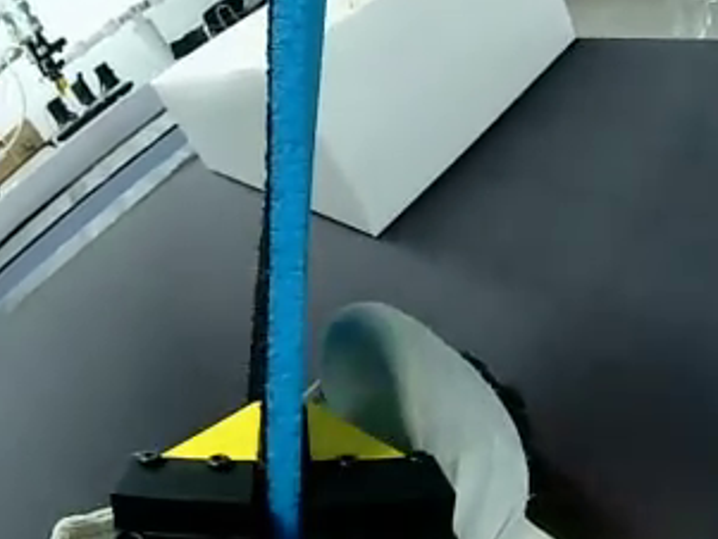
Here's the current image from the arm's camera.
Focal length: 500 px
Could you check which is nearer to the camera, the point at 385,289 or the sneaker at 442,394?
The sneaker at 442,394.

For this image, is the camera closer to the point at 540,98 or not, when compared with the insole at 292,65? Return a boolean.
False

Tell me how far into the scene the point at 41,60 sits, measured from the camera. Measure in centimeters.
About 118.6cm.

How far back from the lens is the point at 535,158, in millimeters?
About 333mm.

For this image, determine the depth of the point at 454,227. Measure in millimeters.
About 323mm.

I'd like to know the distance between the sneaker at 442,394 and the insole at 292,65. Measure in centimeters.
About 8.3cm.

